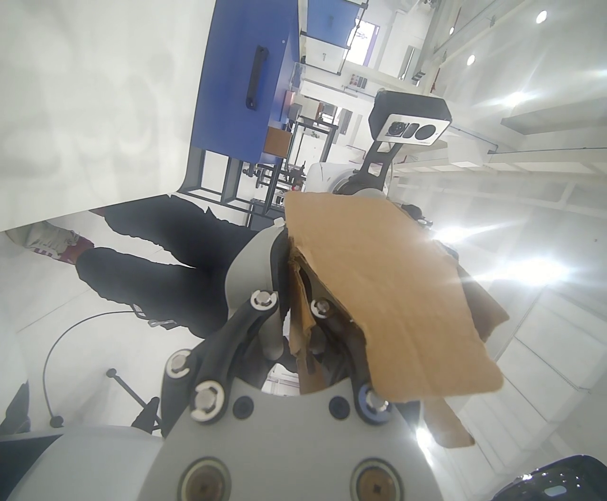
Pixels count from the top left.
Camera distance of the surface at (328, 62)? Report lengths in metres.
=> 5.22 m
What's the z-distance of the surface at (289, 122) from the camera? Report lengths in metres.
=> 0.99 m
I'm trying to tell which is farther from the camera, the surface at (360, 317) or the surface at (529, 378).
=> the surface at (529, 378)
